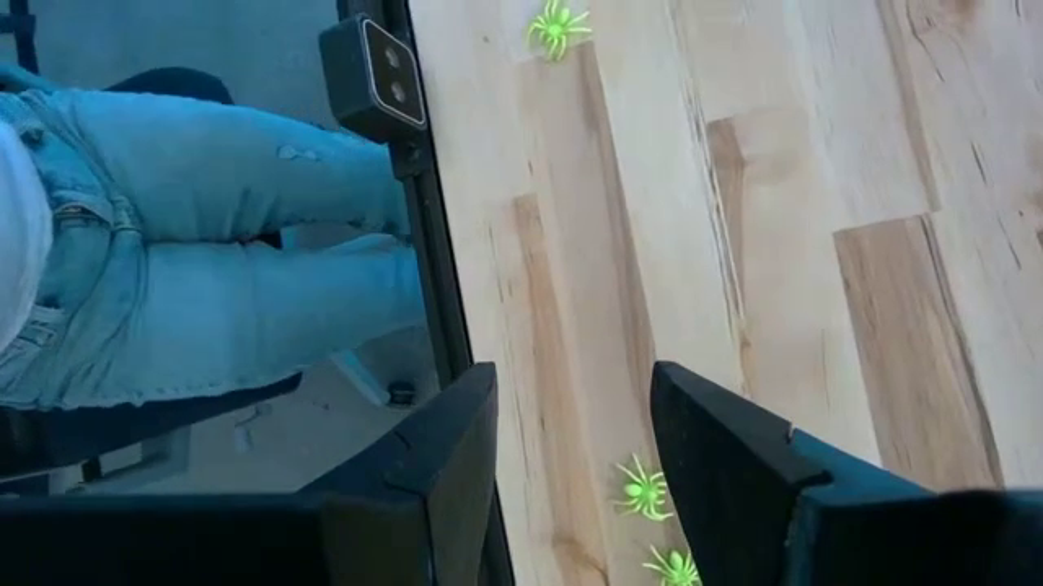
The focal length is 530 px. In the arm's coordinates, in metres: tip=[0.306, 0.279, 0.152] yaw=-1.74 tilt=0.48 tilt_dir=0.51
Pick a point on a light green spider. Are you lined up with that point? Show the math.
Light green spider: at (551, 30)
Spot straight below the gripper: (654, 333)
Offset right in the picture ≈ -0.052 m
Offset up in the picture ≈ 0.156 m
Picture right, in the arm's axes = (cos(yaw), sin(yaw)) = (cos(-1.74), sin(-1.74)) = (-0.168, -0.986)
Picture up, in the arm's axes = (-sin(yaw), cos(yaw)) = (0.986, -0.168)
Move = offset right × picture right + offset up × picture up = -0.052 × (-0.168, -0.986) + 0.156 × (0.986, -0.168) = (0.163, 0.025) m
New position = tip + move = (0.306, 0.279) + (0.163, 0.025) = (0.469, 0.304) m
Length of the move = √(0.163² + 0.025²) = 0.165 m
Lined up (within 0.02 m)? 0.165 ≥ 0.02, so no
